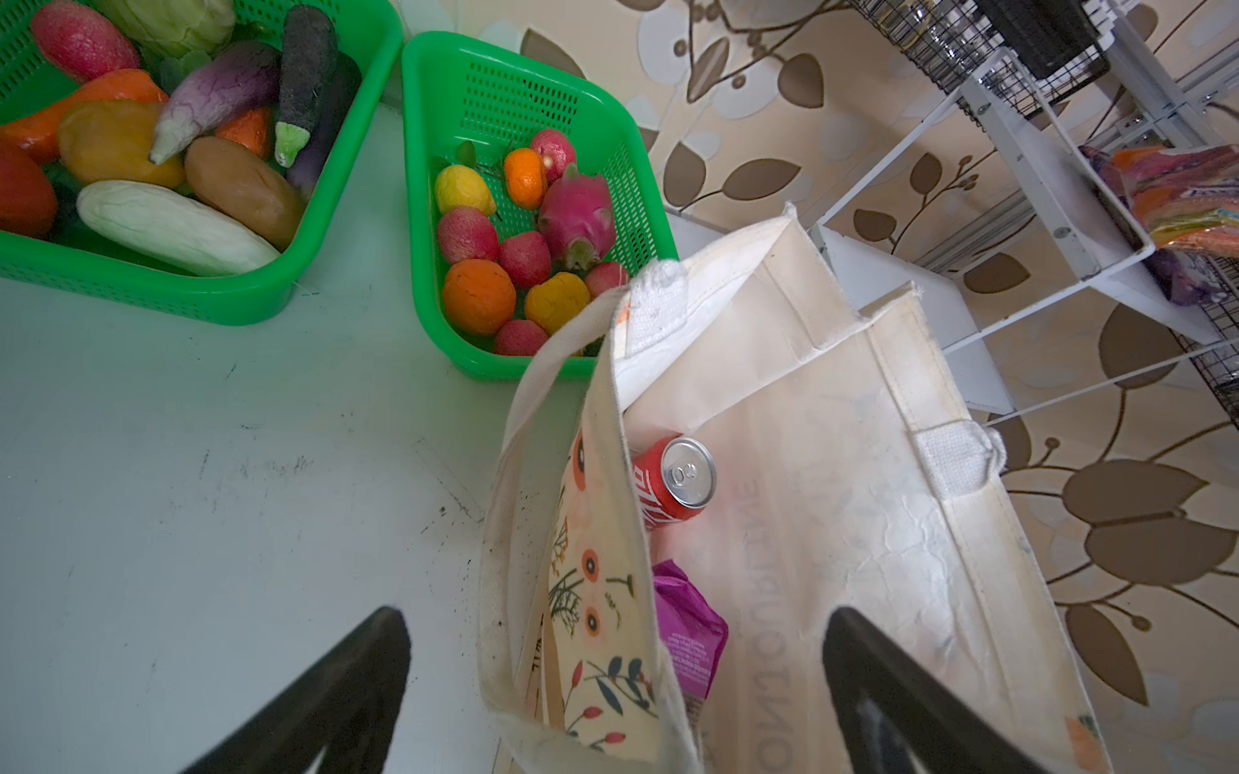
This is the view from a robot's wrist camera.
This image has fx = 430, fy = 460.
Query: If the tote and the dragon fruit at 578,213 were packed in a box in reverse order from how the photo shows them, which side would the tote be on, right or left? Return JSON.
Result: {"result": "left"}
Query: Would the tote have to shift right in the image to move horizontally toward the dragon fruit at 578,213? Return JSON.
Result: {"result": "no"}
Query: Scanning the photo from top to bottom, which of the dragon fruit at 578,213 or the tote would you reach first? Return JSON.
Result: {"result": "the dragon fruit"}
